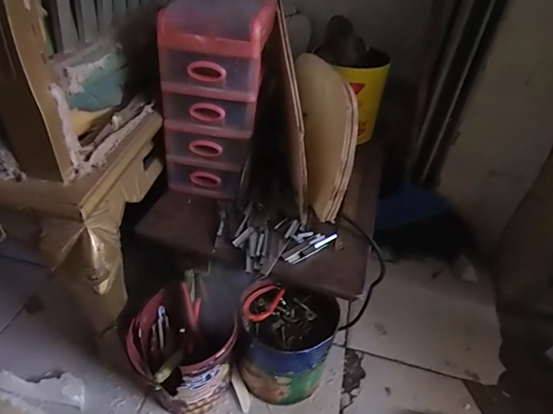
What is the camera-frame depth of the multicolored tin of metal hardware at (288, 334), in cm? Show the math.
Opposite edges: (269, 279), (269, 403)
True size parallel to the image plane ≈ 20.0 cm
Apparent size = 403 − 279 = 124 px
Focal length ≈ 380 px
Distance from the camera = focal length × true size / apparent size = 380 × 20.0 / 124 = 61.3 cm
